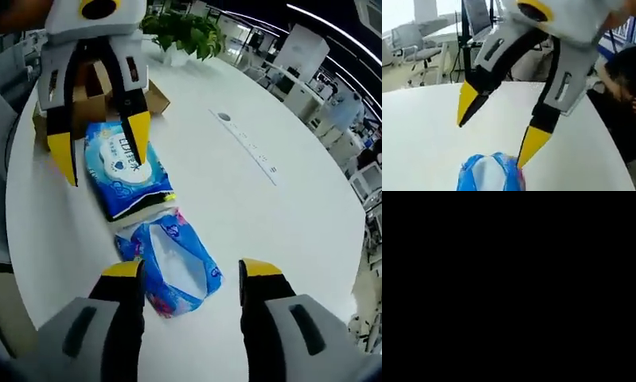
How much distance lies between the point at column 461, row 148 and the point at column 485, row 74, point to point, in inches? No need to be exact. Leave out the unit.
9

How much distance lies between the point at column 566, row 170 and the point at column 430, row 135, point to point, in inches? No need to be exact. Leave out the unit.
12

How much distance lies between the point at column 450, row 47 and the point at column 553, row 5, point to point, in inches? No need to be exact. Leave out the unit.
84

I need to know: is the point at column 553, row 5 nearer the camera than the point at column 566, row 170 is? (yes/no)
yes

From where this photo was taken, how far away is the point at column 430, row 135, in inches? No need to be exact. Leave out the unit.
15

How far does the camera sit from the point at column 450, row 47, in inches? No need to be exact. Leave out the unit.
81

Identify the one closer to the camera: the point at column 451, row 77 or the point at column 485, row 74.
point at column 485, row 74

